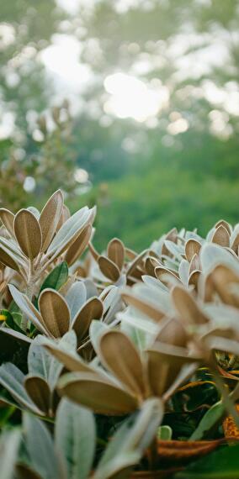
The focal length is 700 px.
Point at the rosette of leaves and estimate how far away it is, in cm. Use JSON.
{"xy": [120, 374], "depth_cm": 61.1}
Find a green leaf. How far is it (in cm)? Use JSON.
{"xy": [209, 421], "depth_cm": 68.6}
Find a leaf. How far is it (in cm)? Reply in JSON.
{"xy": [97, 393], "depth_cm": 59.3}
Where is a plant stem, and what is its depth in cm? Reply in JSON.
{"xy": [29, 293], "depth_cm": 87.5}
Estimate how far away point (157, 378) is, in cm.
60.9
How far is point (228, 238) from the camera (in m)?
0.935
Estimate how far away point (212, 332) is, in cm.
57.5
